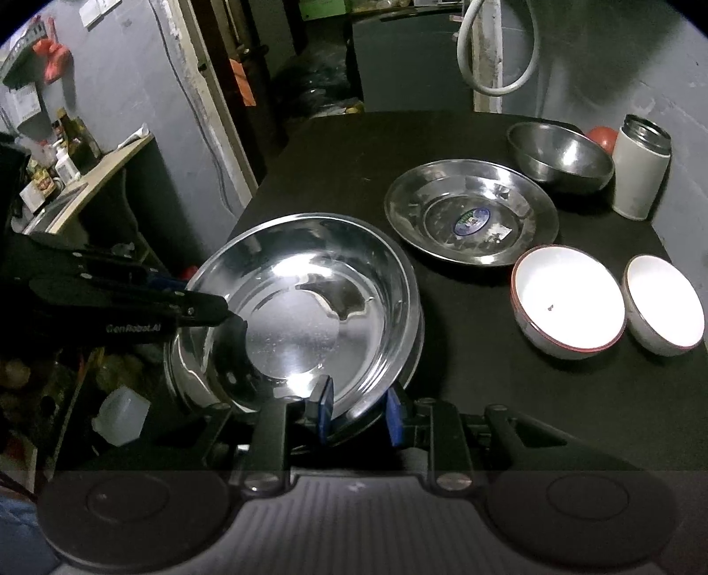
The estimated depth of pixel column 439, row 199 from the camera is 31.3 centimeters.
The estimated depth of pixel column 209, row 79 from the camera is 67.8 centimeters.
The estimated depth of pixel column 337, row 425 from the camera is 14.0 centimeters.
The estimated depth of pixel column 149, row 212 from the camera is 103.3 centimeters.
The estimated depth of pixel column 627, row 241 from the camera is 25.1 centimeters.
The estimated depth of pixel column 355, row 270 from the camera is 21.4 centimeters.
